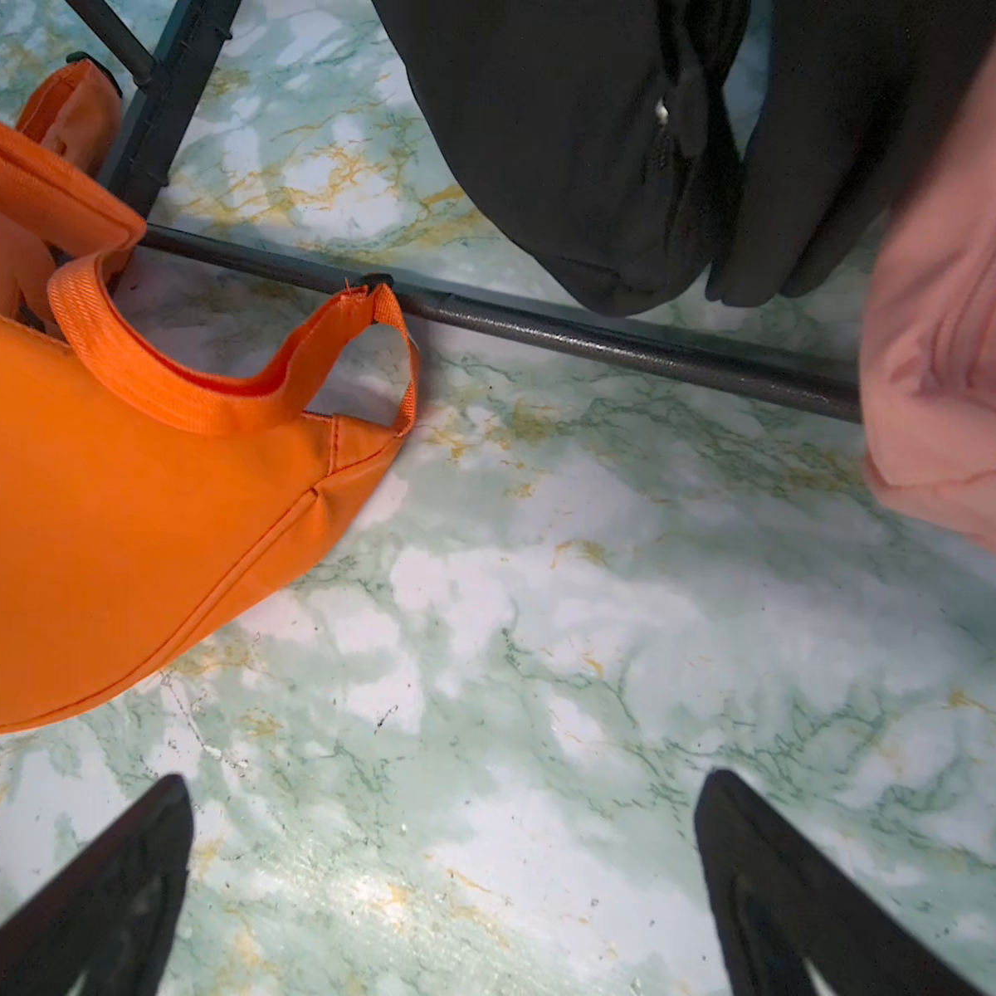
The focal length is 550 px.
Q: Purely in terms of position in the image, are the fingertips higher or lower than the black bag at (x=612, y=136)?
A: lower
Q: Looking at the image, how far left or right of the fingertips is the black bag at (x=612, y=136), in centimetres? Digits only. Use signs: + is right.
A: +4.7
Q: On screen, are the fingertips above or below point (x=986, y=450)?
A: below
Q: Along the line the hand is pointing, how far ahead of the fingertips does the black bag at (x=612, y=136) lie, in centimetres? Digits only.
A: 11.1
